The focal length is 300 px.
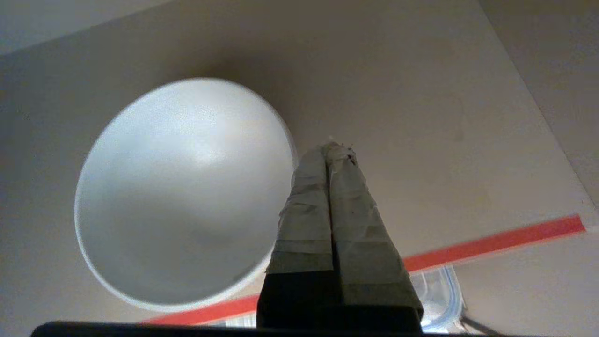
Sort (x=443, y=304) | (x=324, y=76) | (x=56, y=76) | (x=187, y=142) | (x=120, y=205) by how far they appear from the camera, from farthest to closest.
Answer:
(x=443, y=304), (x=56, y=76), (x=324, y=76), (x=187, y=142), (x=120, y=205)

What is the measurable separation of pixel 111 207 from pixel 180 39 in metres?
0.172

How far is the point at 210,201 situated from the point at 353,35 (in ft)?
0.567

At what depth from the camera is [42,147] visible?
0.256m

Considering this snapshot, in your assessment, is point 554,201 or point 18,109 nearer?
point 554,201

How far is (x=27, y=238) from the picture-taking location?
231 mm

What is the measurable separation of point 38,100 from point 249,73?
201mm

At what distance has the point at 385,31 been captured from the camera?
0.240 metres

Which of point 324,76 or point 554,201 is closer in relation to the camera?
point 554,201

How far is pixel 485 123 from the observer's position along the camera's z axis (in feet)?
0.663

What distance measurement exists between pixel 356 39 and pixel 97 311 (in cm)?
27.8

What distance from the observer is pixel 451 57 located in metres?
0.222

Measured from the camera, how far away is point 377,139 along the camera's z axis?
213mm

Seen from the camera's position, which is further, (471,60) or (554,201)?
(471,60)

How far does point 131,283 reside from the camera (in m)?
0.148

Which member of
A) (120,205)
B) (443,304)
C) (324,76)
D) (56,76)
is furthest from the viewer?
(443,304)

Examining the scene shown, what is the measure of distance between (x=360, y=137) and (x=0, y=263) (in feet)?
0.941

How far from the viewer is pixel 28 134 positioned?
262 mm

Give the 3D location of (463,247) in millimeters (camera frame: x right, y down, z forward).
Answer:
(97, 46, 179)

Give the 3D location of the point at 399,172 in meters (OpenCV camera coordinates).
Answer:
(0.067, 0.001, 0.202)

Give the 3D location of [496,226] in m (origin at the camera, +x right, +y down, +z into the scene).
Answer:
(0.118, 0.034, 0.180)

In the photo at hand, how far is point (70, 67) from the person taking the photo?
0.917ft

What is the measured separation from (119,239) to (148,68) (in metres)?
0.169
